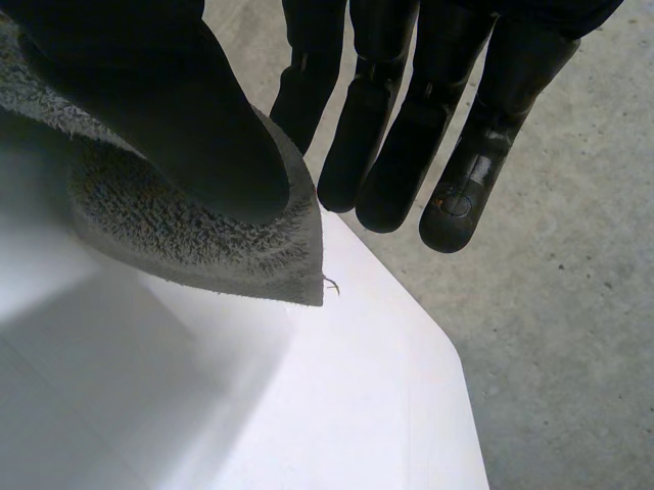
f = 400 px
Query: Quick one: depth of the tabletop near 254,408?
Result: Seen from the camera, the tabletop near 254,408 lies at a depth of 8.7 inches.
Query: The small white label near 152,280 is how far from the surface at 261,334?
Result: I'd need a view that shows the small white label, and this one doesn't.
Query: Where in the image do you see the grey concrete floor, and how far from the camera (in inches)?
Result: 572,306, 24.8 inches
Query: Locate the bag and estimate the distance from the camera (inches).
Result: I can't tell, because I don't see any bag.
